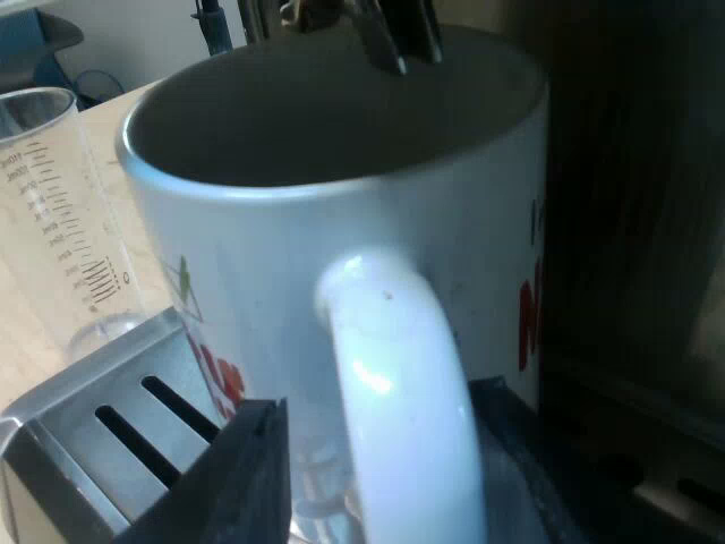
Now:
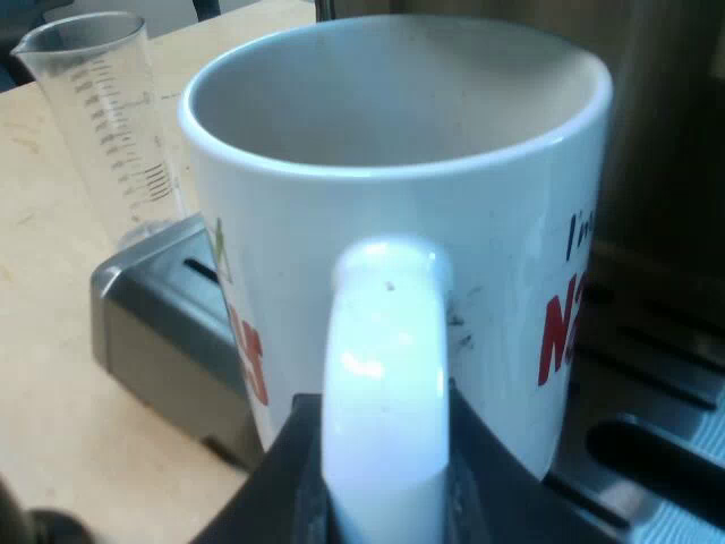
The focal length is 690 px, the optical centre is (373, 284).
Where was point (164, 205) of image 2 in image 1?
[123, 297]
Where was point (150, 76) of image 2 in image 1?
[97, 155]
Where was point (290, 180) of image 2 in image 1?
moved
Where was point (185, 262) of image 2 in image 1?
[102, 409]
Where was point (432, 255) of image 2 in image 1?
moved
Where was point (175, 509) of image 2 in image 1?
out of view
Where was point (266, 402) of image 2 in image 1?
out of view
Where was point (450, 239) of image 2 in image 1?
moved
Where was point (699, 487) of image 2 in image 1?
out of view
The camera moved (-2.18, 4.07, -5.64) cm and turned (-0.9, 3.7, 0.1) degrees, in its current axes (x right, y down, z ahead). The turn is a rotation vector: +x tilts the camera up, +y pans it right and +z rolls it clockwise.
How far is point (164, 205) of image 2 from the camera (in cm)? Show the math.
Same point in image 1: (123, 297)
Lens distortion: small
With the camera's turn undone = (123, 297) rotated by (0.9, -3.7, -0.1) degrees = (71, 287)
Shift in x = 71 - 164 = -93 px
Pixels from centre = 71 - 373 = -302 px
Depth = (focal length × move right - pixels from centre × move ahead) / shift = (690 × (-2.18) - (-302) × (-5.64)) / (-93) = (-1504.2 - 1703.28) / (-93) = -3207.48 / (-93) = 34.5 cm
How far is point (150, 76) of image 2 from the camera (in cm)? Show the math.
Same point in image 1: (97, 155)
Lens distortion: small
With the camera's turn undone = (97, 155) rotated by (0.9, -3.7, -0.1) degrees = (43, 140)
Shift in x = 43 - 150 = -107 px
Pixels from centre = 43 - 373 = -330 px
Depth = (focal length × move right - pixels from centre × move ahead) / shift = (690 × (-2.18) - (-330) × (-5.64)) / (-107) = (-1504.2 - 1861.2) / (-107) = -3365.4 / (-107) = 31.5 cm
